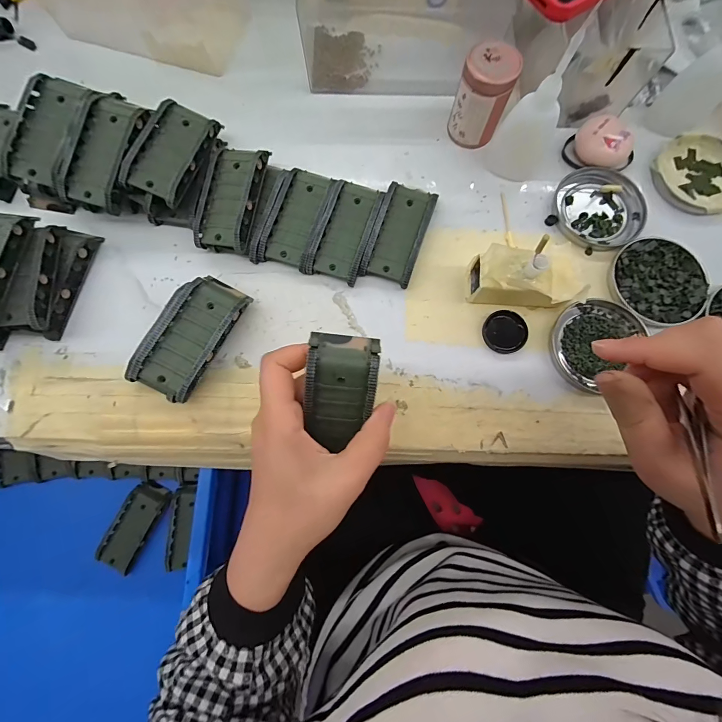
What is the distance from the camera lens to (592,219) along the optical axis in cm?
31.5

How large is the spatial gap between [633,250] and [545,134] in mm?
125

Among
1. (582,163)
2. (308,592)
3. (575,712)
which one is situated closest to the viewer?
(575,712)

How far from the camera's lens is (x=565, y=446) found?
0.28 meters

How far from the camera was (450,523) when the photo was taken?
0.55 meters

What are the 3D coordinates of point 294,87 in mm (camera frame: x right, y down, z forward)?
(-66, -274, 348)

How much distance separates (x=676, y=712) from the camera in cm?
16.9

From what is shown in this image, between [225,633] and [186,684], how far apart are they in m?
0.05

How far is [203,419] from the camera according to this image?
272mm

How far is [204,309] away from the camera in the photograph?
0.27 meters

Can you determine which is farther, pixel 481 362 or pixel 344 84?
pixel 344 84

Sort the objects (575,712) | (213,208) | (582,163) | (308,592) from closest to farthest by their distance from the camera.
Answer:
(575,712), (308,592), (213,208), (582,163)

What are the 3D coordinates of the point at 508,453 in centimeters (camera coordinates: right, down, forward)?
(11.5, 7.2, 27.3)

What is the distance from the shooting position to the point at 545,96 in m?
0.26

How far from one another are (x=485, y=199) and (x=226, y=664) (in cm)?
40.0

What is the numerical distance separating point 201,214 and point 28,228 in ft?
0.44

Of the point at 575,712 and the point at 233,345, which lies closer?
the point at 575,712

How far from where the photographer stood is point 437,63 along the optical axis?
0.34 meters

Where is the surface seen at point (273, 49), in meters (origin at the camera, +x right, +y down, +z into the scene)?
(-0.089, -0.319, 0.356)

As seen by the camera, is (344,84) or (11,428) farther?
(344,84)

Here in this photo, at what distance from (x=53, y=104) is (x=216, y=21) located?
0.634ft

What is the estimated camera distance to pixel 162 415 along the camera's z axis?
0.891ft

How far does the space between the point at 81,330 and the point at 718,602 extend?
0.50 metres
